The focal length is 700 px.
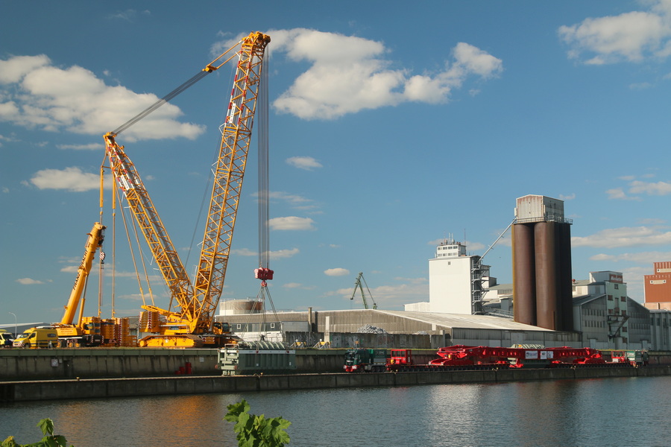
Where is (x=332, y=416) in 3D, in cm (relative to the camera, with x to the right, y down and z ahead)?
(-24, 1355, 4894)

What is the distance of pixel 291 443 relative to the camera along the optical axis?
38000 millimetres

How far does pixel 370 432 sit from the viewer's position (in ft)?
141

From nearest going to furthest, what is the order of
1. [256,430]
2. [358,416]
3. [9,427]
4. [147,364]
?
[256,430]
[9,427]
[358,416]
[147,364]

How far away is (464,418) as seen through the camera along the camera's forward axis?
5069 centimetres

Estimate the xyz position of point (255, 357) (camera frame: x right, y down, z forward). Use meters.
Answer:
(-8.46, 14.13, 73.75)

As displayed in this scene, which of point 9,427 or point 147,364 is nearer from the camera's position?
point 9,427

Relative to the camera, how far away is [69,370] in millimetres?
65000

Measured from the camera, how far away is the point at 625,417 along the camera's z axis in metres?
52.9

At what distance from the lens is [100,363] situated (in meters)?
67.0

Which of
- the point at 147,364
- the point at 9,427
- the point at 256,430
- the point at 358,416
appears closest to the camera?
the point at 256,430

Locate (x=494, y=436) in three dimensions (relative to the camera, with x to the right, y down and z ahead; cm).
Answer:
(986, 1319, 4328)

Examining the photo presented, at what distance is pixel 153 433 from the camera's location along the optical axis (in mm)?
40219

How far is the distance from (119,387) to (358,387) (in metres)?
26.6

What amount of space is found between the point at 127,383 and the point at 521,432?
31.8 m

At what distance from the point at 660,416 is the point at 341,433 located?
2774 cm

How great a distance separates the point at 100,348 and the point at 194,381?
16780 millimetres

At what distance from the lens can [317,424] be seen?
45250 millimetres

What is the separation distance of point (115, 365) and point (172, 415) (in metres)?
23.1

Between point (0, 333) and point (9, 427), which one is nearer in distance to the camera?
point (9, 427)

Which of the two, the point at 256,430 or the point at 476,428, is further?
the point at 476,428

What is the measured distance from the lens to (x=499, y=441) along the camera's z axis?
41.4 meters

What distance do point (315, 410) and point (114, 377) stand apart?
24.7 meters
